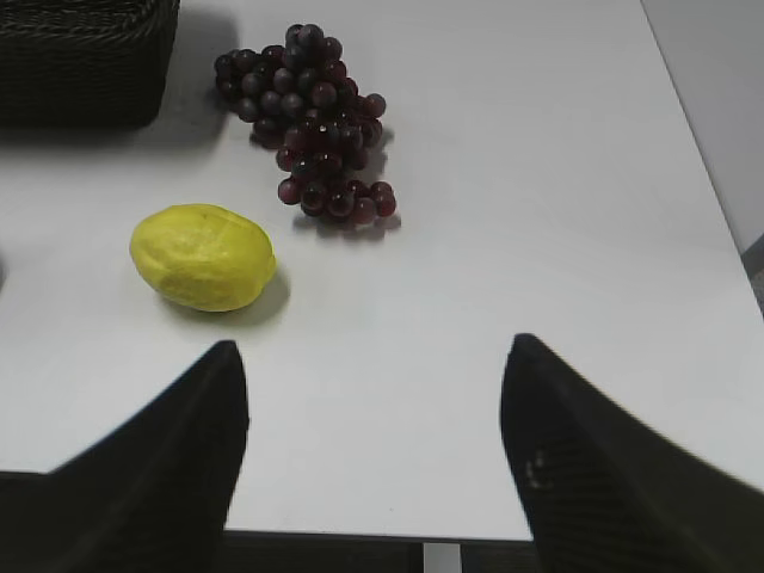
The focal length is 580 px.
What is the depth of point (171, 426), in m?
0.085
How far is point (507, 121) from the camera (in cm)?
52.6
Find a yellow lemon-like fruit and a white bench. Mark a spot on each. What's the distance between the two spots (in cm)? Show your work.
Yellow lemon-like fruit: at (204, 256), depth ≈ 34.8 cm
White bench: at (573, 179), depth ≈ 48.6 cm
Difference in the image plane ≈ 27.1 cm
Depth difference = 48.6 - 34.8 = 13.8 cm
Straight-line distance = √(difference in the image plane² + depth difference²) = √(27.1² + 13.8²) = 30.4 cm
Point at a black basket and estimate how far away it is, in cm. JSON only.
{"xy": [84, 61], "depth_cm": 41.4}
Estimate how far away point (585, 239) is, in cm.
44.9
